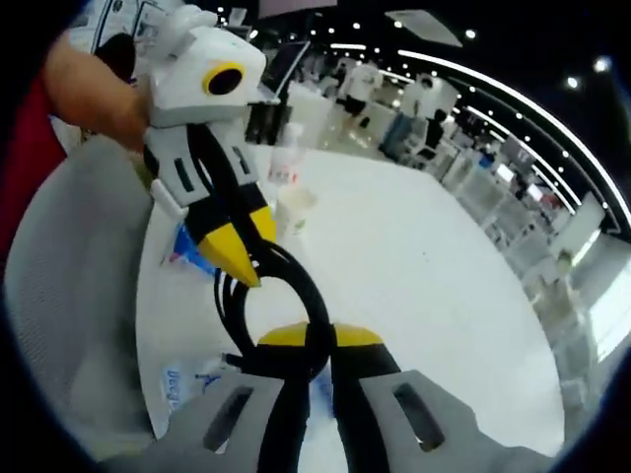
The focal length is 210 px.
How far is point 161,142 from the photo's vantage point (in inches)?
3.78

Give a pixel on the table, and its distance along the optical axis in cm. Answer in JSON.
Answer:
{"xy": [424, 276], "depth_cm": 42.8}

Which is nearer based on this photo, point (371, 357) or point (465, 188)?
point (371, 357)

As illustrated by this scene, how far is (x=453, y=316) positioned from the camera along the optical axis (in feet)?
1.197

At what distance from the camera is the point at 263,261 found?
13.4 centimetres

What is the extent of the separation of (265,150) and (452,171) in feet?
12.211

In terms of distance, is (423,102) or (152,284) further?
(423,102)

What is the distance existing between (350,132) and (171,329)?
4472mm

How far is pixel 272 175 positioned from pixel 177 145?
274mm

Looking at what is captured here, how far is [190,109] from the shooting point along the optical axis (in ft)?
0.324

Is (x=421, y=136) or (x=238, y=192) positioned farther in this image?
(x=421, y=136)

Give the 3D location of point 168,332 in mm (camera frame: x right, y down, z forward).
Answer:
(-199, 131, 198)

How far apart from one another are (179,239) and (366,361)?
12.98 inches

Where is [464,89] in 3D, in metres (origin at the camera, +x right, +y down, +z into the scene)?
(3.844, -3.808, 3.520)

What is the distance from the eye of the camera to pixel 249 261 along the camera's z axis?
130 mm

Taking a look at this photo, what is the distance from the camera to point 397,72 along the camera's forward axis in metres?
3.977

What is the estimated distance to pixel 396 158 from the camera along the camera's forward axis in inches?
132.11

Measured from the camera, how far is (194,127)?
123 millimetres
